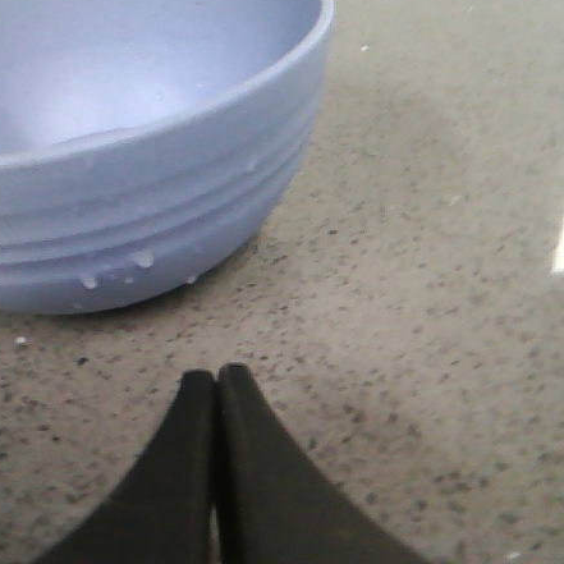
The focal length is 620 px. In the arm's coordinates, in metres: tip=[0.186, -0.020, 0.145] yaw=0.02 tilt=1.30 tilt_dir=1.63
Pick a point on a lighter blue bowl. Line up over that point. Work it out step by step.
Lighter blue bowl: pixel (55, 90)
Going straight down, the gripper lands at: (244, 511)
Gap right in the image ≈ -0.063 m
Gap up in the image ≈ 0.157 m
Image right, in the arm's axes = (cos(yaw), sin(yaw)) = (cos(0.02), sin(0.02)) = (1.000, 0.020)
Image up, in the arm's axes = (-sin(yaw), cos(yaw)) = (-0.020, 1.000)
Move = gap right * image right + gap up * image up = -0.063 * (1.000, 0.020) + 0.157 * (-0.020, 1.000) = (-0.066, 0.156) m
Goal = tip + move = (0.186, -0.020) + (-0.066, 0.156) = (0.120, 0.136) m
Distance to move = sqrt((-0.066)^2 + 0.156^2) = 0.169 m
Already lined up (within 0.02 m)? 0.169 >= 0.02, so no
